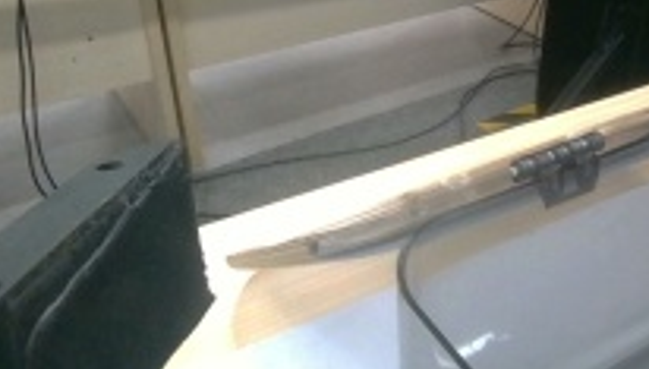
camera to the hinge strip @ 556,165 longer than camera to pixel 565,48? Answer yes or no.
no
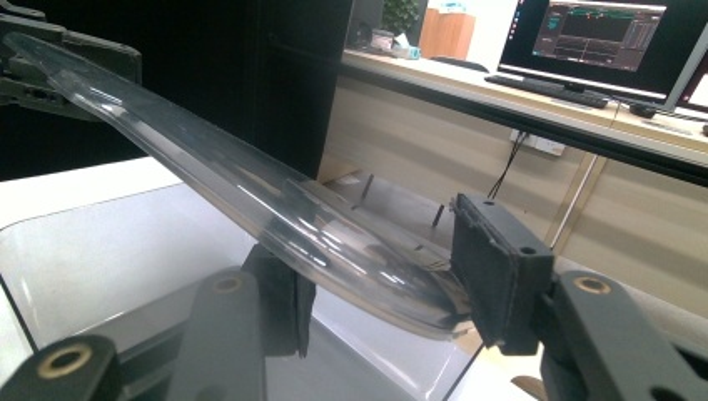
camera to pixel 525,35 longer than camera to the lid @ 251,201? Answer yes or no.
yes
